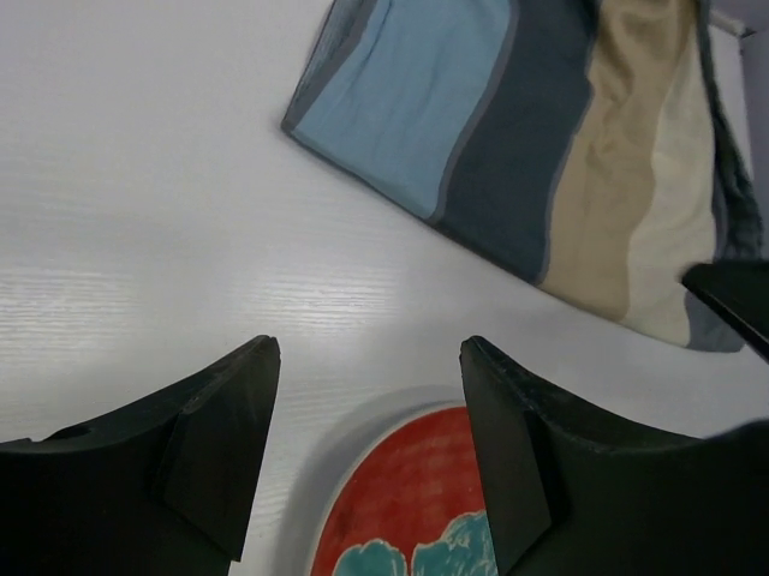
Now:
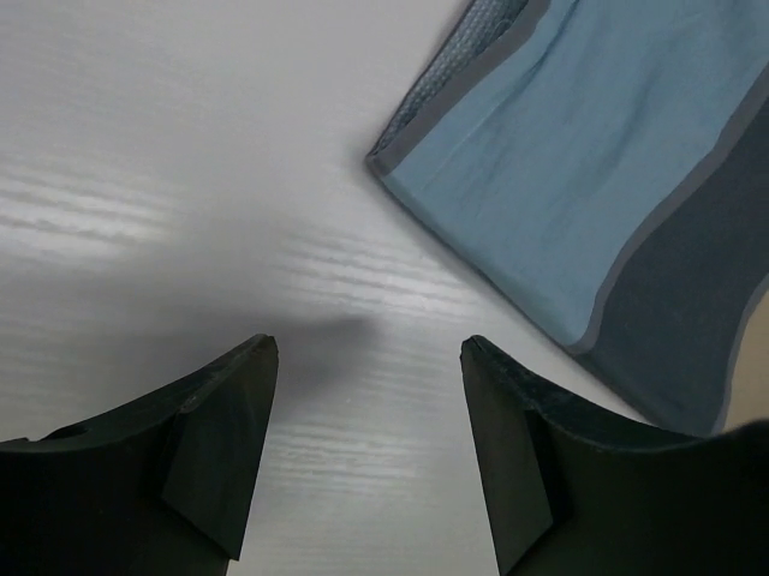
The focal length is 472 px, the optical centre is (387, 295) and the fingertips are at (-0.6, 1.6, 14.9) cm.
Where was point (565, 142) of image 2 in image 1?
[394, 98]
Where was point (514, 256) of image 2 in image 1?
[379, 166]
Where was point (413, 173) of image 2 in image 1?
[309, 125]
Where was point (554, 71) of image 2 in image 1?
[378, 60]
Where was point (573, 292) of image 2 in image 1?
[422, 184]
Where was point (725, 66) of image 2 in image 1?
[481, 42]
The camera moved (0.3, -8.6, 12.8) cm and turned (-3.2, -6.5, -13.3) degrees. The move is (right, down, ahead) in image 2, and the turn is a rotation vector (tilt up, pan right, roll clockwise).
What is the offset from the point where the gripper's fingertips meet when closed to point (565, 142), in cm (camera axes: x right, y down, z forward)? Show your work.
Same point in image 1: (394, 98)
Lens distortion: small
Corrected for the turn = (394, 98) rotated by (3.2, 6.5, 13.3) degrees = (499, 77)
Disparity in x = 499 - 565 = -66 px
Pixels from centre = 499 - 387 = 112 px
Depth = (focal length * move right - pixels from centre * move ahead) / disparity = (472 * 0.3 - 112 * 12.8) / (-66) = (141.6 - 1433.6) / (-66) = -1292 / (-66) = 19.6 cm
Right of the camera = (x - centre x) * depth / focal length = (565 - 387) * 19.6 / 472 = 7.4 cm
Down from the camera = (y - centre y) * depth / focal length = (142 - 295) * 19.6 / 472 = -6.4 cm
From the fingertips = (right, down, depth) - fingertips = (7.4, -6.4, 19.6) - (-0.6, 1.6, 14.9) = (8.0, -8.0, 4.7) cm
If I closed now, would that point be between the fingertips? no
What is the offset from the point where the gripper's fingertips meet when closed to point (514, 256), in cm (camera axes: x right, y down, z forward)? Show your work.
Same point in image 1: (379, 166)
Lens distortion: small
Corrected for the turn = (379, 166) rotated by (3.2, 6.5, 13.3) degrees = (466, 144)
Disparity in y = 144 - 256 = -112 px
Pixels from centre = 144 - 295 = -151 px
Depth = (focal length * move down - pixels from centre * move ahead) / disparity = (472 * (-8.6) - (-151) * 12.8) / (-112) = (-4059.2 - (-1932.8)) / (-112) = -2126.4 / (-112) = 19.0 cm
Right of the camera = (x - centre x) * depth / focal length = (514 - 387) * 19.0 / 472 = 5.1 cm
Down from the camera = (y - centre y) * depth / focal length = (256 - 295) * 19.0 / 472 = -1.6 cm
From the fingertips = (right, down, depth) - fingertips = (5.1, -1.6, 19.0) - (-0.6, 1.6, 14.9) = (5.7, -3.2, 4.1) cm
If I closed now, would that point be between the fingertips? no
